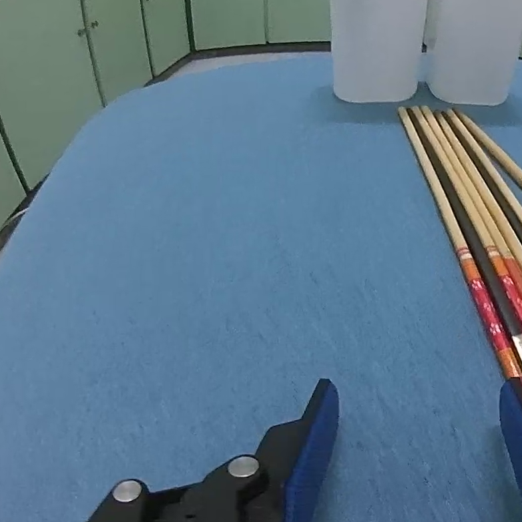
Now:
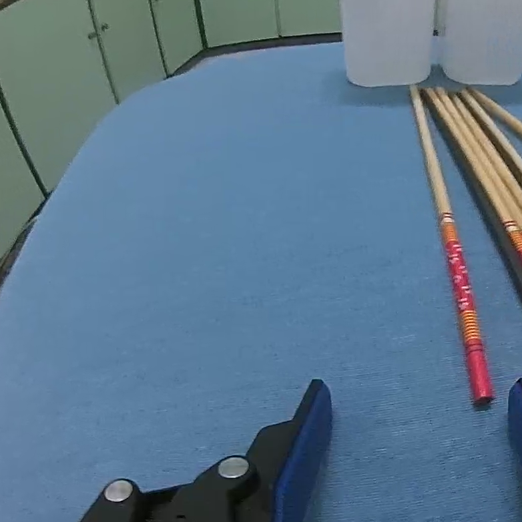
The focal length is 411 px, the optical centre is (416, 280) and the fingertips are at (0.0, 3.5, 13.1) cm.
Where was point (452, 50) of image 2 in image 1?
[440, 67]
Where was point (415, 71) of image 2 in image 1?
[402, 87]
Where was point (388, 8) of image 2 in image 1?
[379, 25]
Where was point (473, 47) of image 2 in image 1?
[461, 65]
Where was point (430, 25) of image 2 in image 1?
[420, 41]
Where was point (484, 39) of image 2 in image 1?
[472, 57]
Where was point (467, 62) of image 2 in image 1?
[454, 80]
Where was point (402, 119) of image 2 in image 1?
[388, 138]
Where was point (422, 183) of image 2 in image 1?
[408, 203]
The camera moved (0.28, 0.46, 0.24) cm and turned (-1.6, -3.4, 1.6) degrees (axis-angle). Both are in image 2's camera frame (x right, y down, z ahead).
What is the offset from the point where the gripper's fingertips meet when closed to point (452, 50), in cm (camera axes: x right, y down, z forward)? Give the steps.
In image 1: (440, 67)
Lens distortion: too large to triangulate
Estimated depth ~ 26.9 cm
Right of the camera ~ 2.7 cm
Down from the camera ~ -17.0 cm
From the fingertips = (right, down, depth) - fingertips = (2.7, -17.0, 26.9) - (0.0, 3.5, 13.1) = (2.7, -20.5, 13.8) cm
Would closing now pinch that exact spot? no
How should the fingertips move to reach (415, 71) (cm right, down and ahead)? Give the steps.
In image 1: (402, 87)
Lens distortion: too large to triangulate
Estimated depth ~ 27.2 cm
Right of the camera ~ -0.1 cm
Down from the camera ~ -15.3 cm
From the fingertips = (right, down, depth) - fingertips = (-0.1, -15.3, 27.2) - (0.0, 3.5, 13.1) = (-0.1, -18.8, 14.1) cm
Would closing now pinch that exact spot? no
